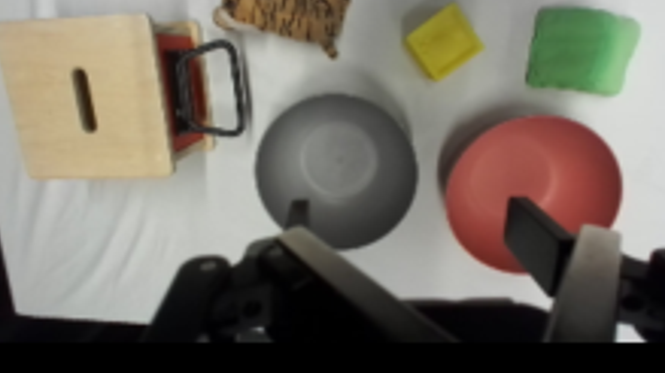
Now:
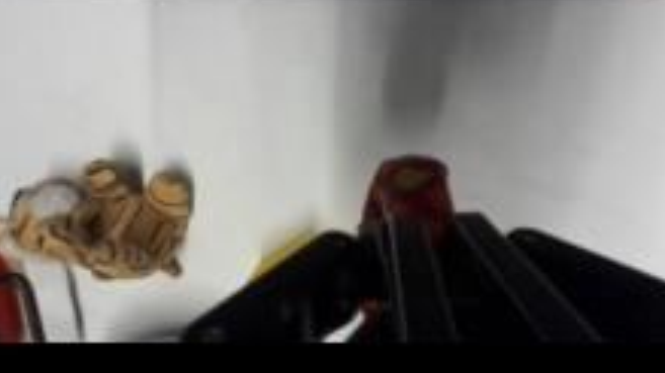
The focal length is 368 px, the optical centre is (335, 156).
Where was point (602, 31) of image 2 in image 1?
out of view
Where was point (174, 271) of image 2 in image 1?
[332, 53]
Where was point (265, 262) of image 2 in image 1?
[406, 37]
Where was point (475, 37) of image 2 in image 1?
out of view
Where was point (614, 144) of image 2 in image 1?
out of view
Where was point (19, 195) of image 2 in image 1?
out of view
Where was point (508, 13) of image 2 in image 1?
out of view
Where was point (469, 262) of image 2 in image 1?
on the gripper
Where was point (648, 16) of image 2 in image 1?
out of view
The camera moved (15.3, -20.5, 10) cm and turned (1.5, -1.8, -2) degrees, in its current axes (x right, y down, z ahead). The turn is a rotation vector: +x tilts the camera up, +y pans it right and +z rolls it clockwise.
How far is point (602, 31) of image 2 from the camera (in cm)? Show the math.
In image 1: out of view, so can't triangulate
Depth by eye ≈ 24.1 cm
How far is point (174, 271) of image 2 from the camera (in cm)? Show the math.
In image 1: (332, 53)
Lens distortion: small
Without the rotation = (332, 53) rotated by (-1.5, 1.8, 2) degrees = (347, 63)
Disparity in y = 63 - 271 = -208 px
Pixels from centre = 63 - 156 = -93 px
Depth = (focal length × move down - pixels from centre × move ahead) / disparity = (368 × (-20.5) - (-93) × 10) / (-208) = (-7544 - (-930)) / (-208) = -6614 / (-208) = 31.8 cm
